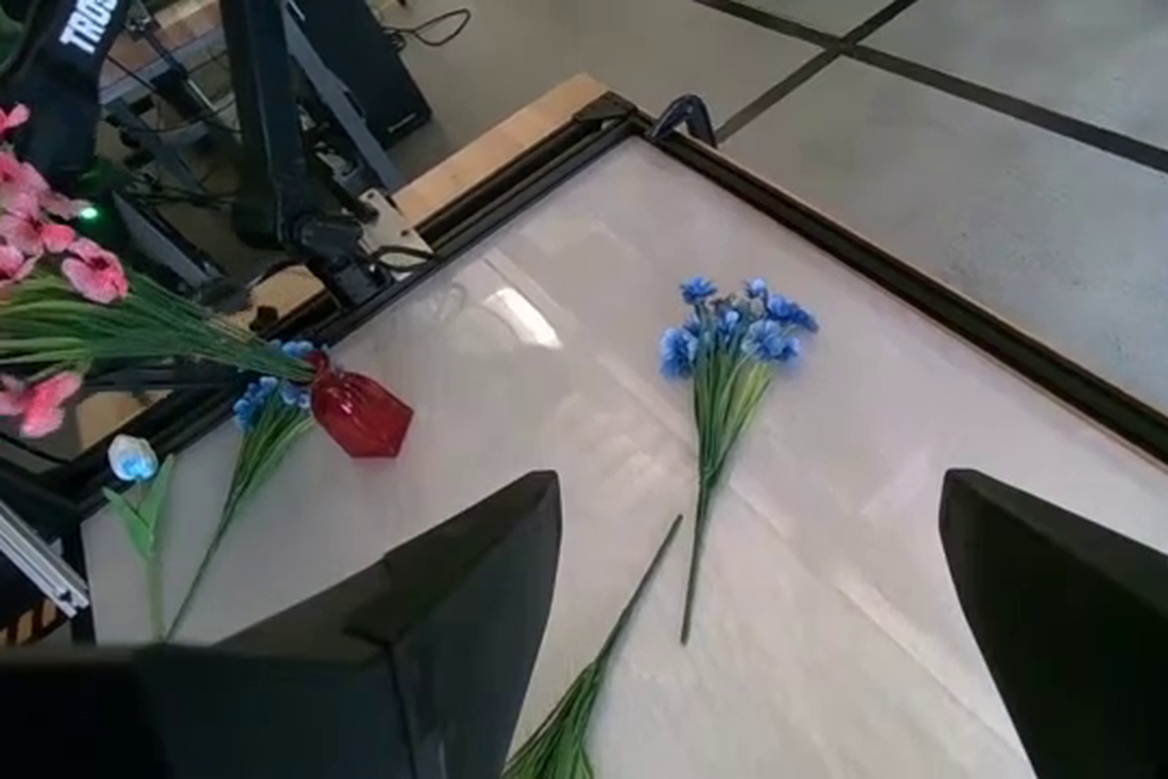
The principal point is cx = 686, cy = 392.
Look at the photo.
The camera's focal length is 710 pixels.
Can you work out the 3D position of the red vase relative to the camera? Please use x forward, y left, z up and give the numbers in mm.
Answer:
(615, 283, -23)
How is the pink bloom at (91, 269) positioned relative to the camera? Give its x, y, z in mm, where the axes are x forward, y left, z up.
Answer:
(400, 341, 67)
